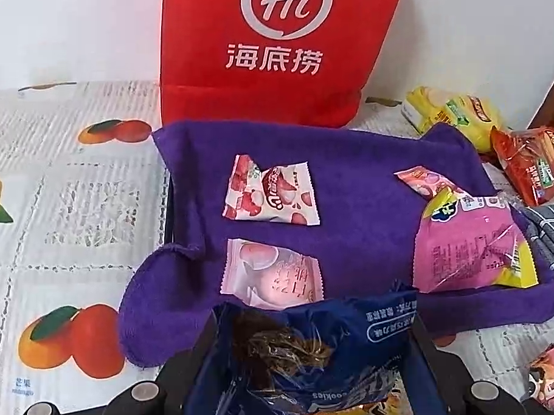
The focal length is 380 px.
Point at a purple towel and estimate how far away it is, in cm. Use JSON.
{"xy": [362, 242], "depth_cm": 32.1}
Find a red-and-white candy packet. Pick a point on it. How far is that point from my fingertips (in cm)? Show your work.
Where the fingertips would meet: at (312, 320), depth ≈ 13.1 cm
Red-and-white candy packet: at (277, 192), depth ≈ 31.8 cm
Ahead = object depth - fingertip depth = 31.8 - 13.1 = 18.7 cm
Right of the fingertips ≈ -3.0 cm
Down from the fingertips ≈ -6.1 cm
Straight-line distance = sqrt(ahead^2 + right^2 + down^2) = sqrt(18.7^2 + (-3.0)^2 + (-6.1)^2) = 19.9 cm
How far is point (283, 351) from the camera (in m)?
0.10
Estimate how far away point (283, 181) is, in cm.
32.9
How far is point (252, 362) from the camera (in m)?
0.10
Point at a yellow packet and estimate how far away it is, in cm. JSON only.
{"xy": [426, 107], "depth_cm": 47.3}
